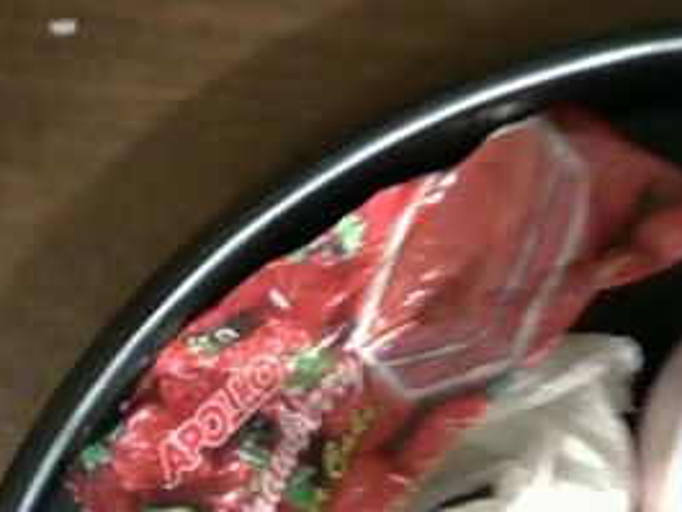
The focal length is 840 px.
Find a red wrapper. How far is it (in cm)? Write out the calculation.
Location: (302, 407)
Edges: (300, 250), (465, 428)
Span in the image = √((465 − 300)² + (428 − 250)²) = 243 px
Actual span ≈ 4.9 cm
Depth = focal length × actual span ÷ span in the image = 840 × 4.9 ÷ 243 = 16.9 cm
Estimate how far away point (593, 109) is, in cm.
17.6
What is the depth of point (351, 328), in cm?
17.4
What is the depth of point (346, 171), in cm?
17.0
